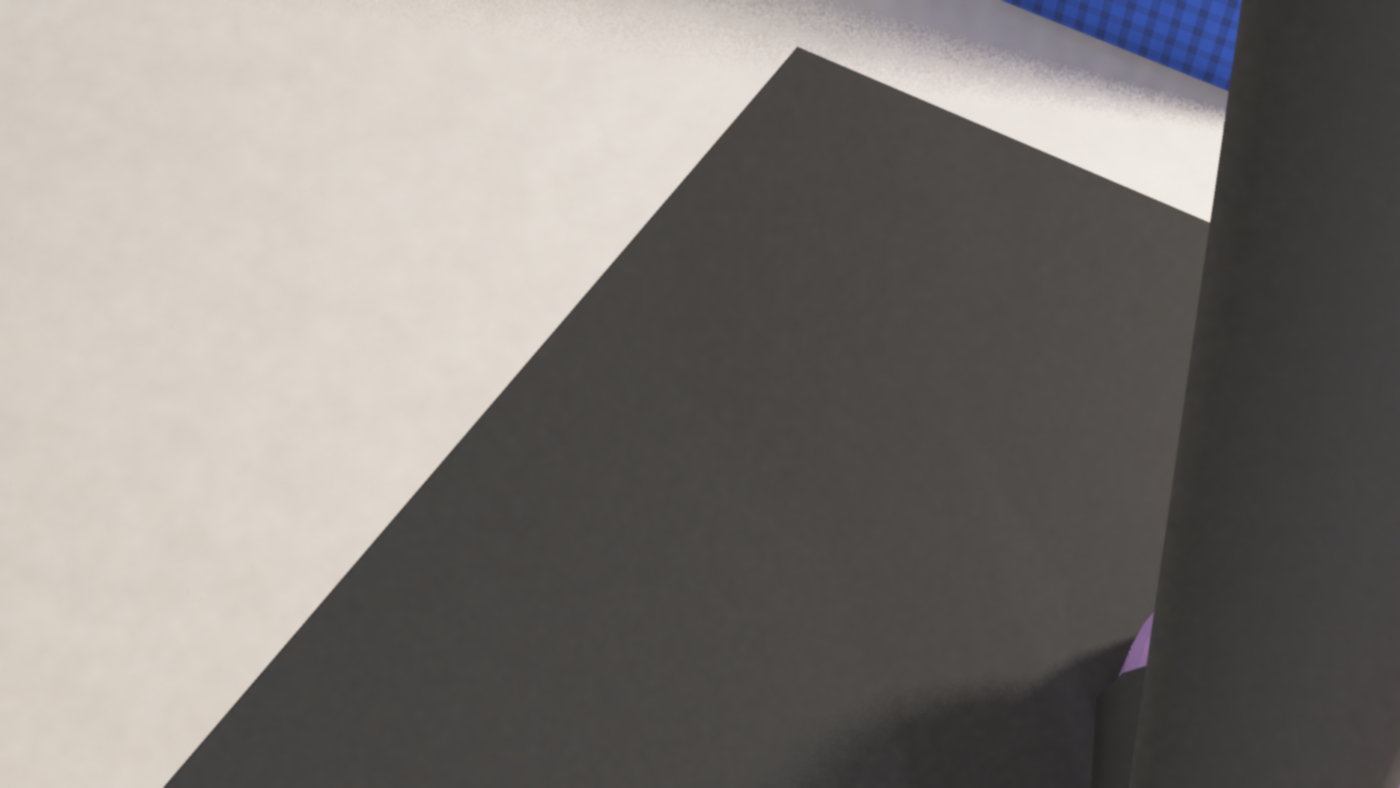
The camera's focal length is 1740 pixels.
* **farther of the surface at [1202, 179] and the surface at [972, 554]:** The surface at [1202, 179].
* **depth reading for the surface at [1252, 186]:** 22.6 cm.
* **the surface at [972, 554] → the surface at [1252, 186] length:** 47.0 cm.
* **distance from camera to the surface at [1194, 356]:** 27.1 cm.
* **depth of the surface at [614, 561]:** 68.4 cm.
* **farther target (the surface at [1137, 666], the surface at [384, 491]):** The surface at [384, 491].
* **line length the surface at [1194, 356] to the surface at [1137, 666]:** 37.1 cm.
